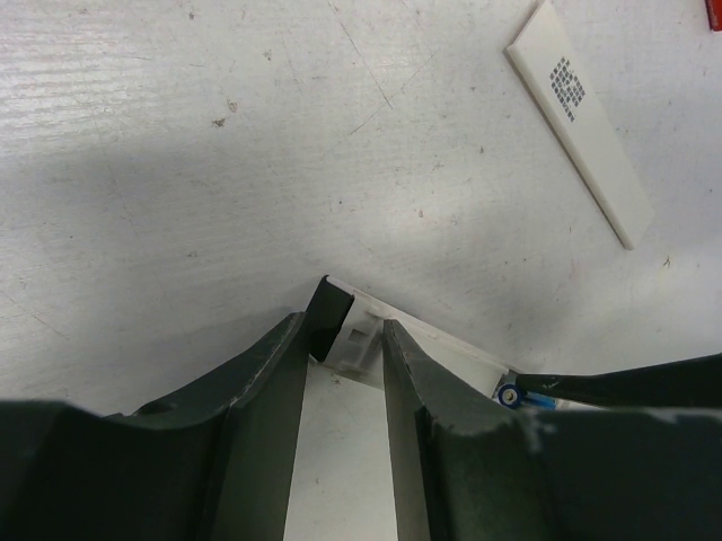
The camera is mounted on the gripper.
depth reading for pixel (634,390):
5.5 in
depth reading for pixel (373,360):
6.8 in
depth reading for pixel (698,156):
11.0 in
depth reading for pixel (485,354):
7.6 in
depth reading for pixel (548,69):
7.4 in
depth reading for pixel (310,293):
6.3 in
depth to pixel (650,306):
11.5 in
